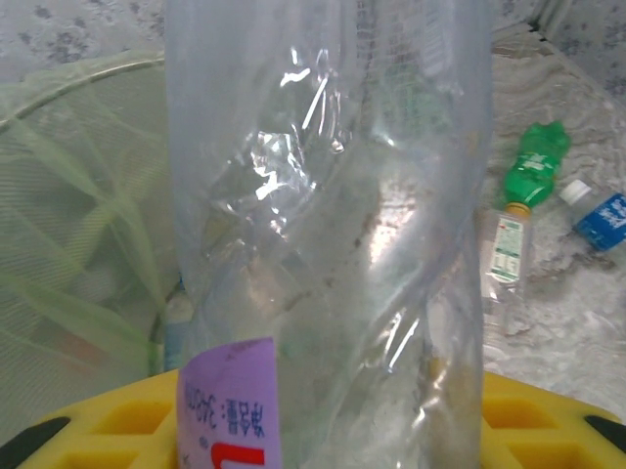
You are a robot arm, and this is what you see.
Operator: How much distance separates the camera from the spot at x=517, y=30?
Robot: Approximately 70.7 cm.
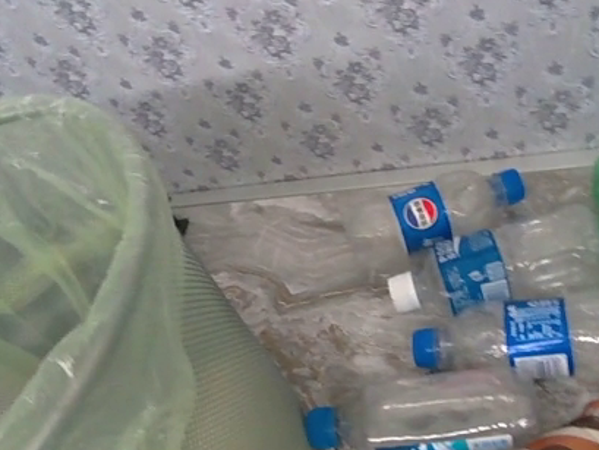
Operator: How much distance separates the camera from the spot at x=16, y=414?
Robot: Approximately 17.4 cm.
